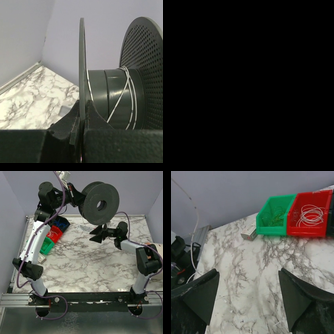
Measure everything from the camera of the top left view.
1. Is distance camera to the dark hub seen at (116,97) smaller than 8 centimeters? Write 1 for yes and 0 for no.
0
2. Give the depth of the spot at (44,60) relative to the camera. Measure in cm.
98.0 centimeters
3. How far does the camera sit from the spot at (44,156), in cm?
3.6 centimeters
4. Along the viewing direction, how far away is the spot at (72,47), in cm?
85.0 centimeters
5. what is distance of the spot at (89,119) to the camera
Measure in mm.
92 millimeters
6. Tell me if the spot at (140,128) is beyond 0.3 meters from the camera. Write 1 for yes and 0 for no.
0
